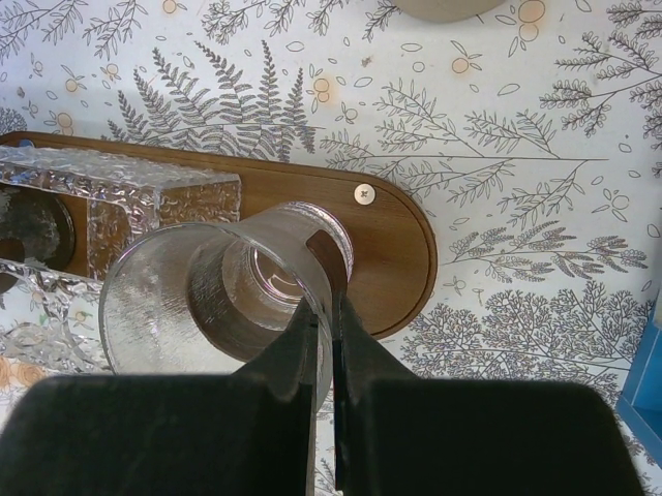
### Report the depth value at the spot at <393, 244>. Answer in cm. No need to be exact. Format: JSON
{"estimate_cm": 22}

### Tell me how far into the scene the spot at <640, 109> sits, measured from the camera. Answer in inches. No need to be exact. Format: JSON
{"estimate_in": 8}

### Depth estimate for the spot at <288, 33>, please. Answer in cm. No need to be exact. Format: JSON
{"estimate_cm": 24}

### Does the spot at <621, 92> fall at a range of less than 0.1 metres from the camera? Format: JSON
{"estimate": false}

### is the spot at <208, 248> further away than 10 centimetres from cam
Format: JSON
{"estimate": true}

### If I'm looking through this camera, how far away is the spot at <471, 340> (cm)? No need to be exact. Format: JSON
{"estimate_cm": 26}

